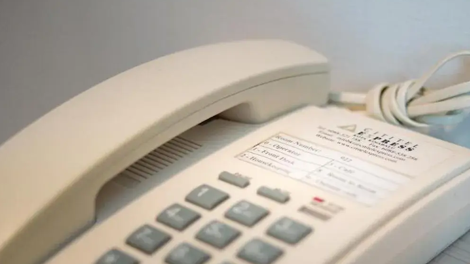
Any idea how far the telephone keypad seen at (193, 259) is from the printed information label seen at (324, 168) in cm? It comes to 8.6 cm.
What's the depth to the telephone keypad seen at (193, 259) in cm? Estimated at 40.1 cm.
